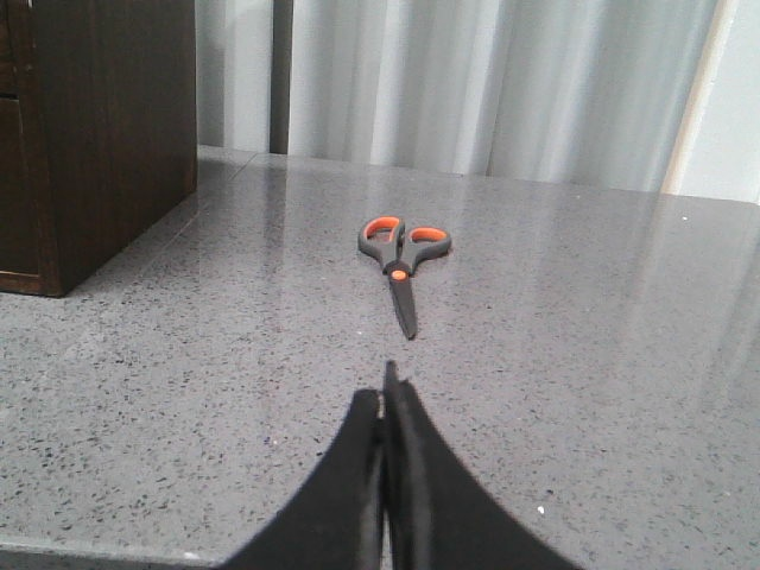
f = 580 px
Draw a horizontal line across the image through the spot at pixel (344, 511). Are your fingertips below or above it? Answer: Above.
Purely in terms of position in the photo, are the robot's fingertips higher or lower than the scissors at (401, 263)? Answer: Lower.
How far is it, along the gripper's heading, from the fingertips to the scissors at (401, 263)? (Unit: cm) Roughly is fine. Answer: Roughly 32 cm.
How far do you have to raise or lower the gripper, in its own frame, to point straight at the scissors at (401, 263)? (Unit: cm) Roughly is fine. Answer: Down: 8 cm.
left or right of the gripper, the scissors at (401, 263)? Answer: Right.
